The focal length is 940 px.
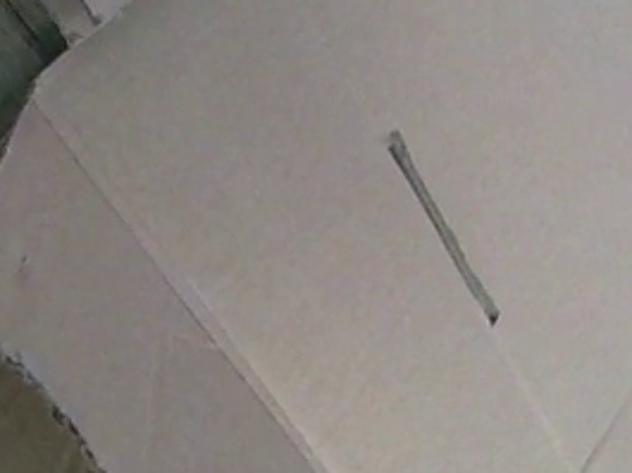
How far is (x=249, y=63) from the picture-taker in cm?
18.5

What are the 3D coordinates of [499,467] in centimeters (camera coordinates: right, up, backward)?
(4.7, -5.9, -24.2)

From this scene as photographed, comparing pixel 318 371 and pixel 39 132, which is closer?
pixel 39 132

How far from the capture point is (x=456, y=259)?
0.230m

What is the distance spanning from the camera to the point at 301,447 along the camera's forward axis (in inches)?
7.72

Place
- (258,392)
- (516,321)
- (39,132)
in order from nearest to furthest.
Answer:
(39,132)
(258,392)
(516,321)

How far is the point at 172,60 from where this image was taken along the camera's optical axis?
0.565ft

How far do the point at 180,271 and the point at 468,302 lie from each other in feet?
0.282

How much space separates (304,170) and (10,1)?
69 mm

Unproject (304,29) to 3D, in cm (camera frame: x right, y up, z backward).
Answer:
(-0.3, 4.3, -19.5)

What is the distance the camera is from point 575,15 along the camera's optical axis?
0.261m

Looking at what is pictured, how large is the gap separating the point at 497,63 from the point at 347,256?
0.071m

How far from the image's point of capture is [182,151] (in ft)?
0.572

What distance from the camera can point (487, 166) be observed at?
0.777 ft

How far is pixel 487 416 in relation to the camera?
239 millimetres

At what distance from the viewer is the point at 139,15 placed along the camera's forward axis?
0.167m

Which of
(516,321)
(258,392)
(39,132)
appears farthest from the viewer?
(516,321)

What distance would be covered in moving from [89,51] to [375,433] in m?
0.106

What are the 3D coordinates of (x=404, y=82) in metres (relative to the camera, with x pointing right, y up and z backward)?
(0.020, 0.035, -0.216)

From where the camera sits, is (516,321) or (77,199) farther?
(516,321)

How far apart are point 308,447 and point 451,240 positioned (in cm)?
6.3

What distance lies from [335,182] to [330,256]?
0.016 m
